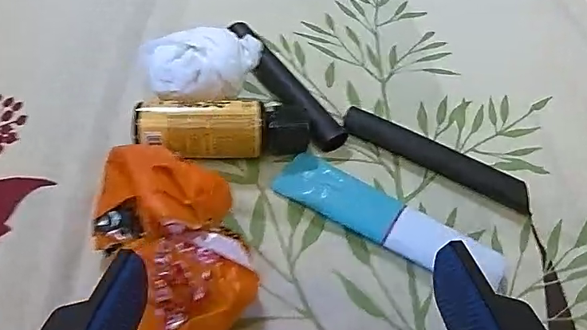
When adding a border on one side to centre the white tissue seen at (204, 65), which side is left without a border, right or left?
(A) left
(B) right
B
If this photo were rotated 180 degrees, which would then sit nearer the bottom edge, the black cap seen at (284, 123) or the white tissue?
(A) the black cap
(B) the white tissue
B
